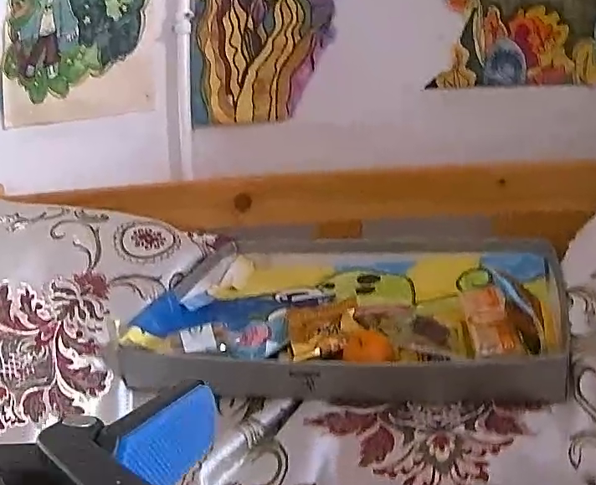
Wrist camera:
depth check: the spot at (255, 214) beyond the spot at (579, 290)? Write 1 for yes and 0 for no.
1

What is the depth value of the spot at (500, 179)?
~63.2 centimeters

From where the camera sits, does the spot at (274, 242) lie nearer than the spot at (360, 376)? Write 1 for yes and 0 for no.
0

